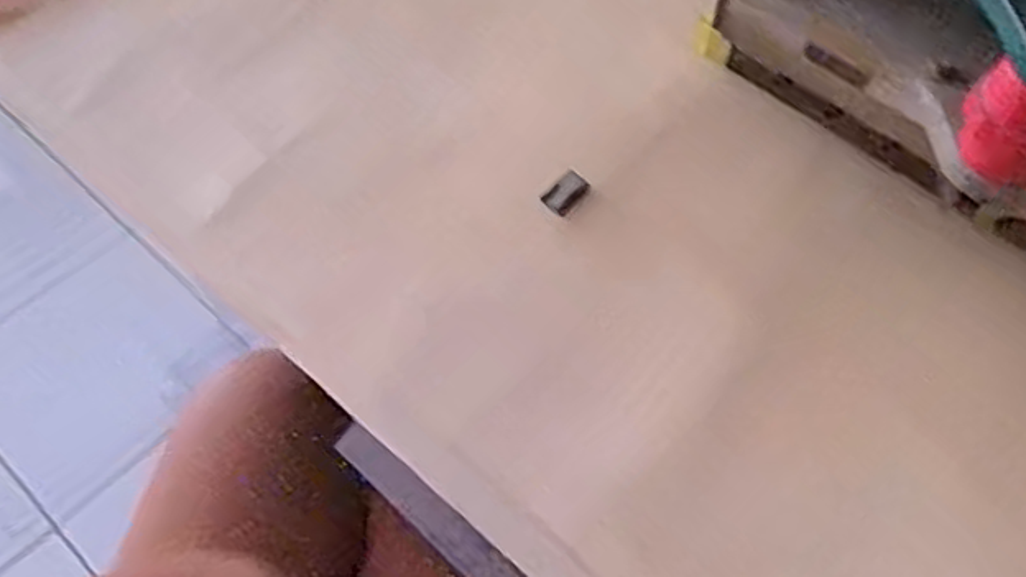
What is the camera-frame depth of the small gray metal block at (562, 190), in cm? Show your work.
Edge pixels: (549, 209), (582, 176)
Physical span across the line of sight ≈ 2.2 cm
Span in the image = √((582 - 549)² + (209 - 176)²) = 47 px
Focal length ≈ 940 px
Depth = focal length × physical span / span in the image = 940 × 2.2 / 47 = 44.0 cm
